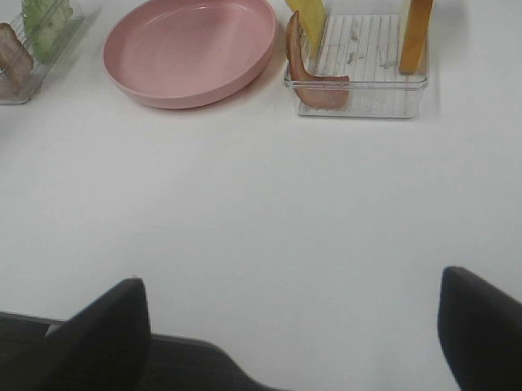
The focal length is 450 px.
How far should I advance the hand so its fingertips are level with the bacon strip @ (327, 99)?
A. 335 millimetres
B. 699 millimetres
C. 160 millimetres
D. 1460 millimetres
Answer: A
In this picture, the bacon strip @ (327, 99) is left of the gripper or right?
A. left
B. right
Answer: B
